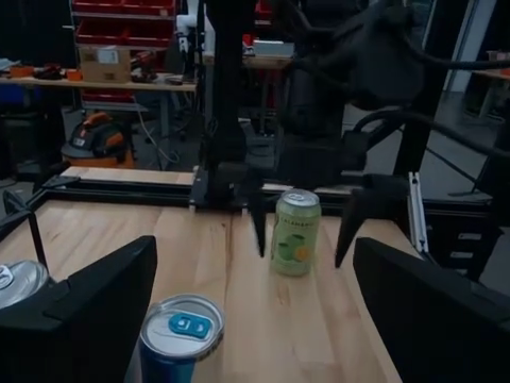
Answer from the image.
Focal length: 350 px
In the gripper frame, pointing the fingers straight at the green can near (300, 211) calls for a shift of 9.1 cm to the right and 13.2 cm down.
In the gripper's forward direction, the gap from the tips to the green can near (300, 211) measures 35.2 cm.
